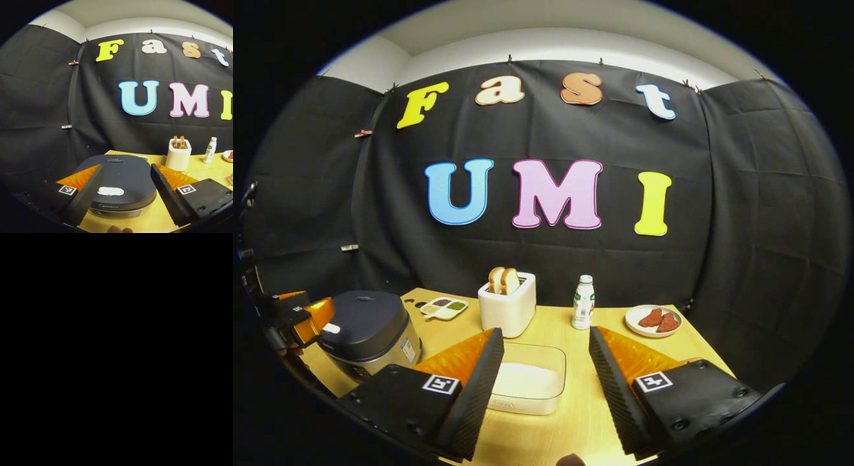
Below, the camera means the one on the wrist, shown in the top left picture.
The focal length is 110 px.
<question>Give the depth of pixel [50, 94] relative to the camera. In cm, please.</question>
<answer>73.1 cm</answer>
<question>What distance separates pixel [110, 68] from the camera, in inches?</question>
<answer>33.4 in</answer>
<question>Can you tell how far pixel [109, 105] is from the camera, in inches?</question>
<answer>34.3 in</answer>
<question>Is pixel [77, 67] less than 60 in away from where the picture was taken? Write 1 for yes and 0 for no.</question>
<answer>1</answer>
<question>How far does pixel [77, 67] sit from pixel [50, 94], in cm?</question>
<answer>44.9 cm</answer>
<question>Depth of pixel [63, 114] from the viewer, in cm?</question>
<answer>87.6 cm</answer>
